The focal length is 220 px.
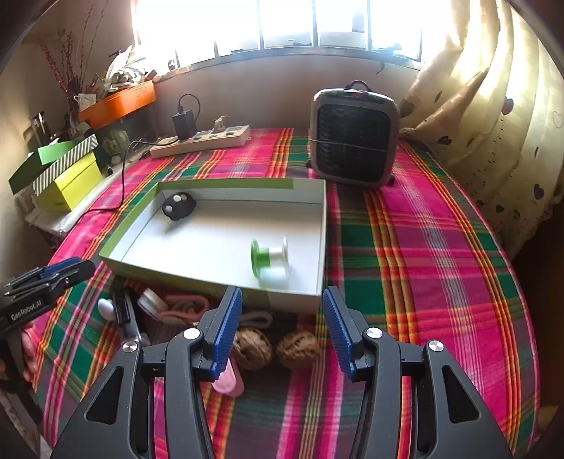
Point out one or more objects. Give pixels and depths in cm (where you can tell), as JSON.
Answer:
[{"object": "shallow white tray", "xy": [323, 226]}, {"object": "power strip", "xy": [201, 139], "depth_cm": 42.1}, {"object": "black disc", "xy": [178, 207], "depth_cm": 25.2}, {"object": "heater", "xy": [354, 141], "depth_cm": 23.7}]

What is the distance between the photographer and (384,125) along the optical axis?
0.685 feet

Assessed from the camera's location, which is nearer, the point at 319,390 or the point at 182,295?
the point at 319,390

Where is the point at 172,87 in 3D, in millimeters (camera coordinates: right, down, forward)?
(-330, -460, 488)

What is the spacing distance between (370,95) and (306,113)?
33.8 centimetres

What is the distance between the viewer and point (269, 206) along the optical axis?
263mm

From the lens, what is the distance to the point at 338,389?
122 mm

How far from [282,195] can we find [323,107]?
0.123m

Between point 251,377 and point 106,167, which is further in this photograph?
point 106,167

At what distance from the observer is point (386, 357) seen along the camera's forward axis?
62 mm

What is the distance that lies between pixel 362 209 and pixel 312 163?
3.71 inches

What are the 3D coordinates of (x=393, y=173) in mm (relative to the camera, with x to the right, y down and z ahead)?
(188, -105, 316)

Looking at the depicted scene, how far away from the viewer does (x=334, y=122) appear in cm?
23.3

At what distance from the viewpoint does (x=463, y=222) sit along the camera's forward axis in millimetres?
225

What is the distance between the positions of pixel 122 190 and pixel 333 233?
393 mm

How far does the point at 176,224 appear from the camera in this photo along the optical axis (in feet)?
0.840

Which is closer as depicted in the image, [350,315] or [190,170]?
[350,315]

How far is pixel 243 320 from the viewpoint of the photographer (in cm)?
15.9
